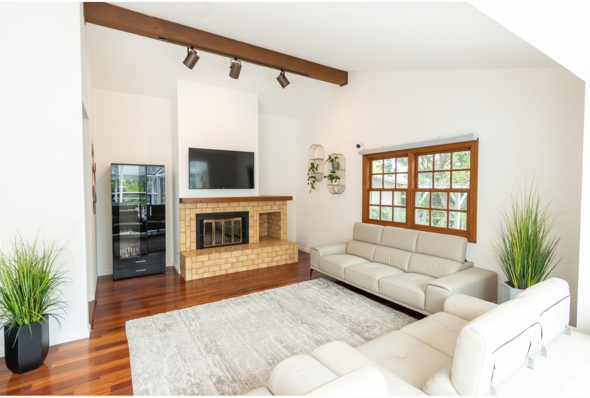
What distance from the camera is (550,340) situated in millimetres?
1802

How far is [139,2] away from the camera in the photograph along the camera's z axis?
9.52 ft

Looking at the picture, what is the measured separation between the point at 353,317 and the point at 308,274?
167cm

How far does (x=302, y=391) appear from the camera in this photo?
1.31 metres

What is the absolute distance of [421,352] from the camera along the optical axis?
1.94 meters

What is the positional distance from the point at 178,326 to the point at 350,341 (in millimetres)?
1744

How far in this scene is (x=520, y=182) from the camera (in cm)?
313

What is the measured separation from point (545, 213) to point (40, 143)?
4.78m

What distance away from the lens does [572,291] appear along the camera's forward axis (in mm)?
2822

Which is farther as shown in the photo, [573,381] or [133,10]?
[133,10]

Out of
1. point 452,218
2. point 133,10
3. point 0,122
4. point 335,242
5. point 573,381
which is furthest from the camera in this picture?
point 335,242

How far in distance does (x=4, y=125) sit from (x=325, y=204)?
15.2 ft

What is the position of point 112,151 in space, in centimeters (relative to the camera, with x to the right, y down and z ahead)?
(-299, -77, 485)

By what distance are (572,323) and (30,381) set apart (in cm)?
465

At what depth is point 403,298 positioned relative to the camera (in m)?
3.19

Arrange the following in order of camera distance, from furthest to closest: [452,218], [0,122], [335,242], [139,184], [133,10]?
[335,242] → [139,184] → [452,218] → [133,10] → [0,122]

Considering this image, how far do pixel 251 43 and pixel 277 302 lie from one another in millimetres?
3357

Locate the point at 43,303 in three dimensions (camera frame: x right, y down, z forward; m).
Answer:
(-2.05, 0.85, 2.41)

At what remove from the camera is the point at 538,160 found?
299 cm

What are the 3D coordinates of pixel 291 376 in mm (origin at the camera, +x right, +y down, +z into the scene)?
(-15, 857, 1428)

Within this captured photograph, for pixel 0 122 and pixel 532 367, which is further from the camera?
pixel 0 122

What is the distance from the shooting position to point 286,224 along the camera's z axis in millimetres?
5945

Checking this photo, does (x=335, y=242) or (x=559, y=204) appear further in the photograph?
(x=335, y=242)
